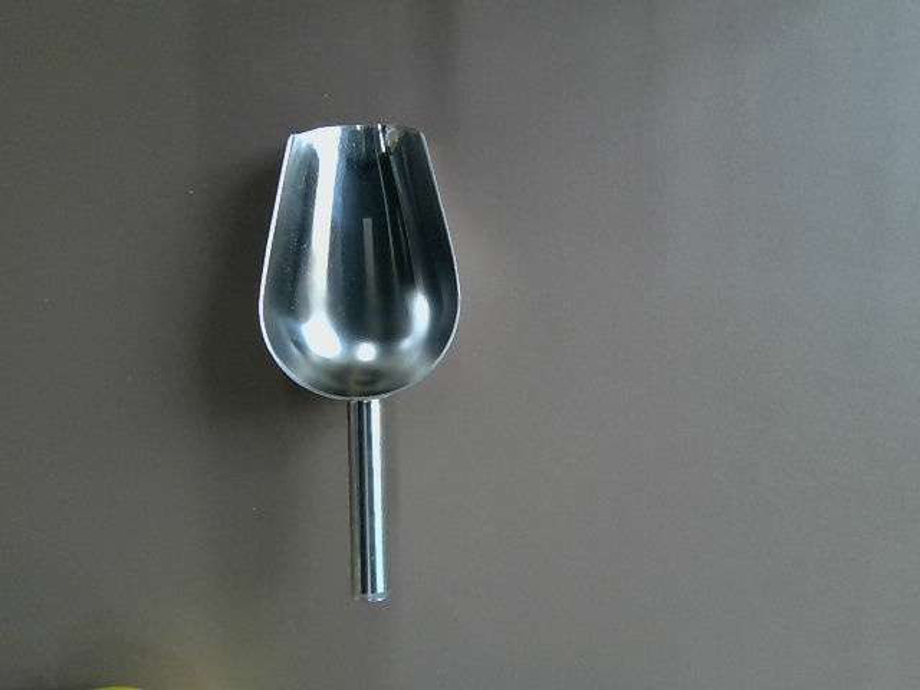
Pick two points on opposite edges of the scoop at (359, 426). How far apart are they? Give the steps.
Physical size ≈ 24.0 cm
Endpoints: (359, 125), (359, 598)
Size in the image = 598 − 125 = 473 px
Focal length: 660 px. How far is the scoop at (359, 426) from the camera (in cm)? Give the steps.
Distance from the camera = focal length × physical size ÷ size in the image = 660 × 24.0 ÷ 473 = 33.5 cm
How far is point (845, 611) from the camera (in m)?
0.36
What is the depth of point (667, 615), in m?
0.36
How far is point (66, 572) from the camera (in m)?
0.37
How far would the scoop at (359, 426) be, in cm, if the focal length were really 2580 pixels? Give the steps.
Distance from the camera = focal length × physical size ÷ size in the image = 2580 × 24.0 ÷ 473 = 130.9 cm
